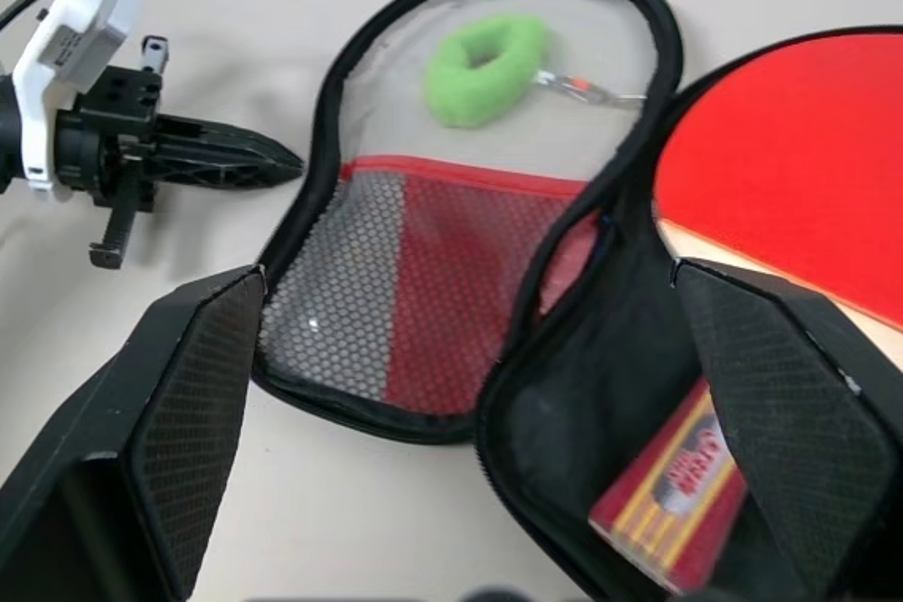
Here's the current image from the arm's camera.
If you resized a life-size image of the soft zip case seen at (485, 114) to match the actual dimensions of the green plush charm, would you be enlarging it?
no
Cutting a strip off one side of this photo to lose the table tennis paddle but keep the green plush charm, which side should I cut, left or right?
right
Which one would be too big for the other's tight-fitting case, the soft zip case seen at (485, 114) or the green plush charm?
the soft zip case
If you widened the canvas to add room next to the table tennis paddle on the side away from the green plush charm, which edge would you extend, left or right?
right
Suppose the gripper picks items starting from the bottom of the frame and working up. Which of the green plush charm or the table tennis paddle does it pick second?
the green plush charm
